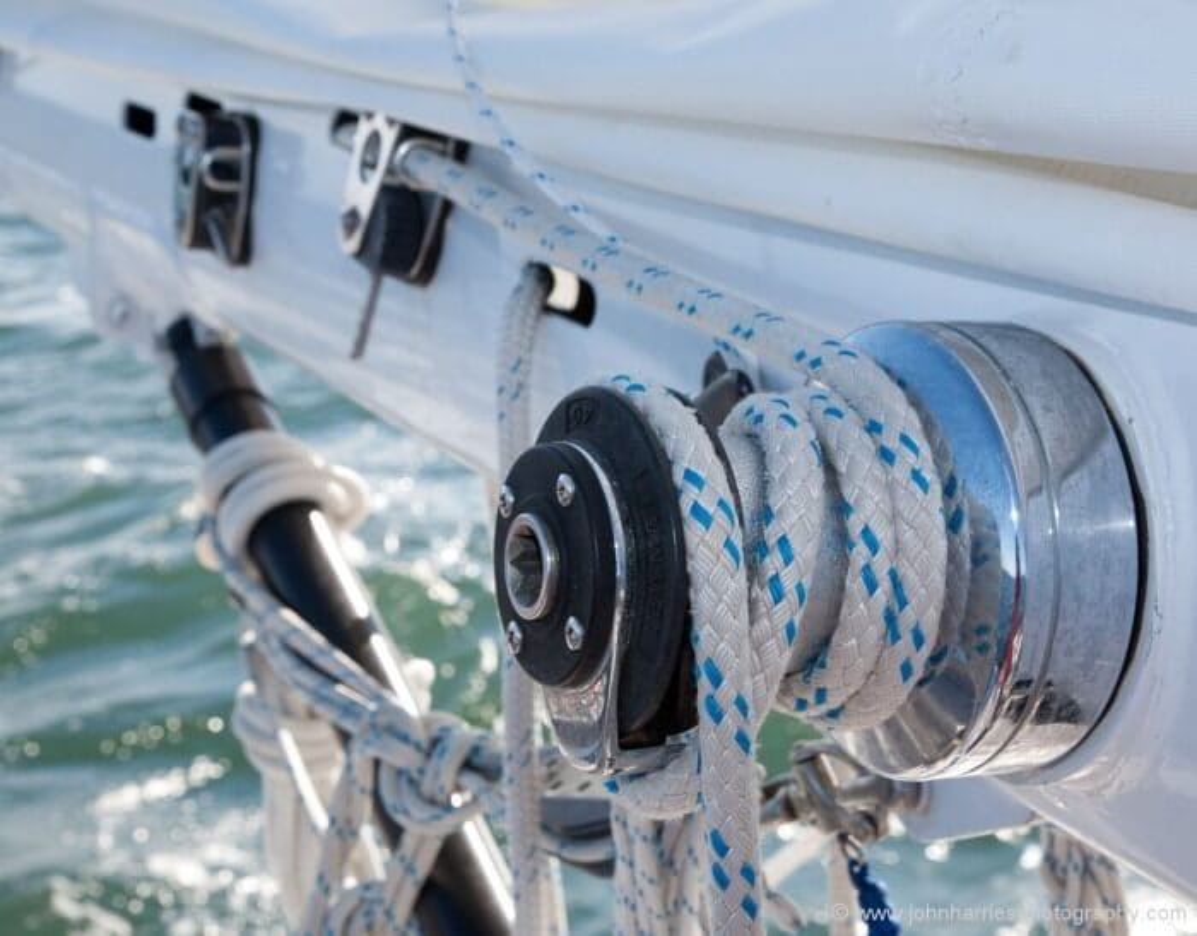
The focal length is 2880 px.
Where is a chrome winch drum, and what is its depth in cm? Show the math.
Location: (978, 668)
Edges: (501, 591), (1138, 539)
Span in pixels = √((1138 − 501)² + (591 − 539)²) = 639 px
True span ≈ 17.4 cm
Depth = focal length × true span / span in pixels = 2880 × 17.4 / 639 = 78.4 cm
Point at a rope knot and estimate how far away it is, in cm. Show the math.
Location: (433, 776)
Edges: (416, 832), (452, 716)
Span in pixels = √((452 − 416)² + (832 − 716)²) = 121 px
True span ≈ 5.1 cm
Depth = focal length × true span / span in pixels = 2880 × 5.1 / 121 = 121.4 cm
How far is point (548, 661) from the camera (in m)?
0.801
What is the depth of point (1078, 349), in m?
0.806
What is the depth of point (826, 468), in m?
0.787
